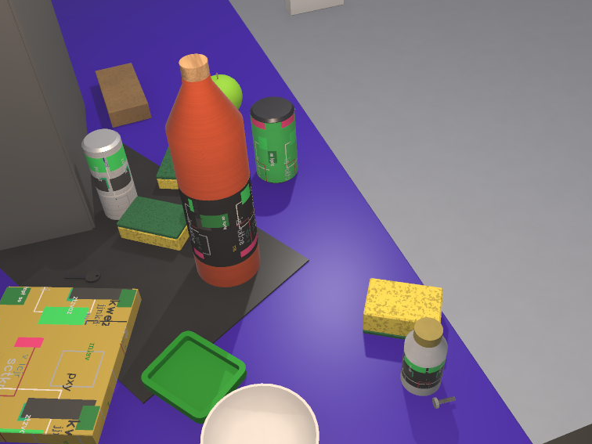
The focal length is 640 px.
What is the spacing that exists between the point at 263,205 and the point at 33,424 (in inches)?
17.11

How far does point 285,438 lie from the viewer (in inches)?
27.02

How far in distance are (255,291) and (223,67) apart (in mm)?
586

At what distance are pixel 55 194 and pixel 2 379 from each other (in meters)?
0.264

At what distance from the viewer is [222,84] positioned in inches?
42.74

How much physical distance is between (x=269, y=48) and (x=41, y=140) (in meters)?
1.821

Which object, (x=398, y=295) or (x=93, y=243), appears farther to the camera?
(x=93, y=243)

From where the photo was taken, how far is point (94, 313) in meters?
0.793

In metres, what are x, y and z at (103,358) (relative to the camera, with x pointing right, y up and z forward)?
(-0.225, -0.159, 0.745)

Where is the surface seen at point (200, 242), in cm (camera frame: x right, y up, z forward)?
(-11.9, -2.5, 79.5)

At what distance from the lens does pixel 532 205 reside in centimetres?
180.8

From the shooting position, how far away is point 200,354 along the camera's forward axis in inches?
30.20

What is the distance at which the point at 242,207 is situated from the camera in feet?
2.515

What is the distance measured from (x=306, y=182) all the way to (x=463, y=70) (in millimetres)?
1557

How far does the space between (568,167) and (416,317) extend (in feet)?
4.525

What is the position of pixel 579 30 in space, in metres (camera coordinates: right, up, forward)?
(1.120, 0.759, 2.517)

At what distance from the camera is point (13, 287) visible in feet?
2.725

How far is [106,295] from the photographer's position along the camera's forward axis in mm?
814

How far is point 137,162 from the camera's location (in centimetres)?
104.8
